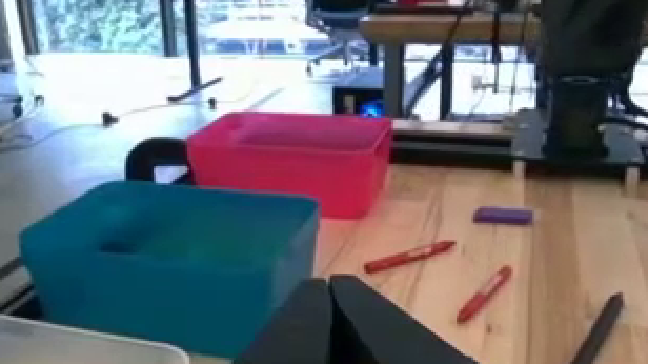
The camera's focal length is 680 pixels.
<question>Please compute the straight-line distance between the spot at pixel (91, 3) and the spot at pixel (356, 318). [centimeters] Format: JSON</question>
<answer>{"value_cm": 482.8}</answer>
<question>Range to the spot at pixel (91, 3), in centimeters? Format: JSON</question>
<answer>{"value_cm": 448.3}</answer>
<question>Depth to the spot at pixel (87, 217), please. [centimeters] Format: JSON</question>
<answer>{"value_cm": 50.8}</answer>
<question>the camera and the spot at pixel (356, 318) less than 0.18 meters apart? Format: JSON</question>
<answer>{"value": true}</answer>
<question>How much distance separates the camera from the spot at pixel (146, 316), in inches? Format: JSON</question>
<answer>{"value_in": 16.7}</answer>
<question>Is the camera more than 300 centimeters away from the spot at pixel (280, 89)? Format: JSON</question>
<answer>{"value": true}</answer>
